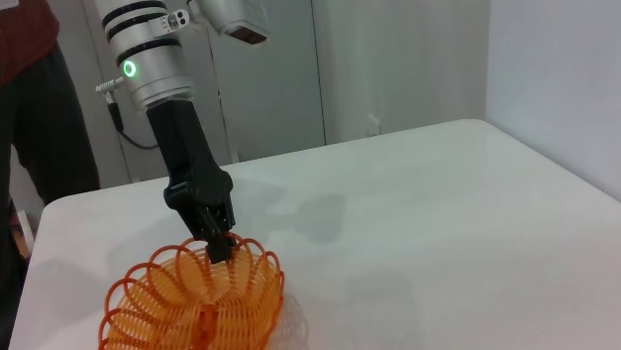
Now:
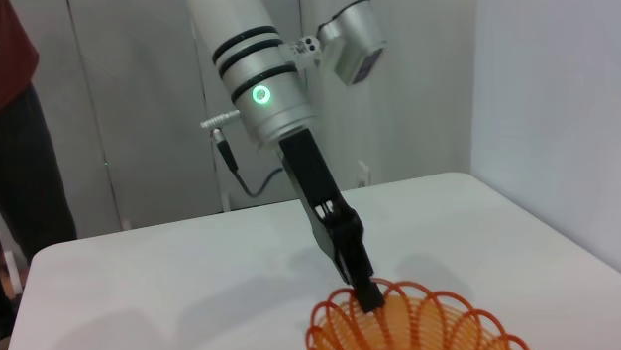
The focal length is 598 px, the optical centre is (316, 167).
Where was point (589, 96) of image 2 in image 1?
[612, 30]
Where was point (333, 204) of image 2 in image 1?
moved
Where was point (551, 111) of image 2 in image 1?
[570, 48]
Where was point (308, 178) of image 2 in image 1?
moved
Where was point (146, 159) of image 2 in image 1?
hidden
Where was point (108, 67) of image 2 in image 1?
hidden
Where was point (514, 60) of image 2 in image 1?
out of view
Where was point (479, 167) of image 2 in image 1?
[494, 111]
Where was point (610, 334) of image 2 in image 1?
out of view
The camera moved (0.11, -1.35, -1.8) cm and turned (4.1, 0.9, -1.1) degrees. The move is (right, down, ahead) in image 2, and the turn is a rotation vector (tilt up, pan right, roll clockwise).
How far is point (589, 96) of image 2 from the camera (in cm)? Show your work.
Match in image 1: (612, 30)
Lens distortion: small
Without the rotation = (612, 30) rotated by (-4.1, -0.9, 1.1) degrees = (599, 81)
Parallax in y = 81 - 96 = -15 px
Pixels from centre = 81 - 167 = -86 px
Depth = (focal length × move down - pixels from centre × move ahead) / parallax = (598 × (-1.35) - (-86) × (-1.8)) / (-15) = (-807.3 - 154.8) / (-15) = -962.1 / (-15) = 64.1 cm
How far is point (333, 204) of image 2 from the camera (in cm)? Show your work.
Match in image 1: it moved, so can't triangulate
Estimated depth ≈ 44.3 cm
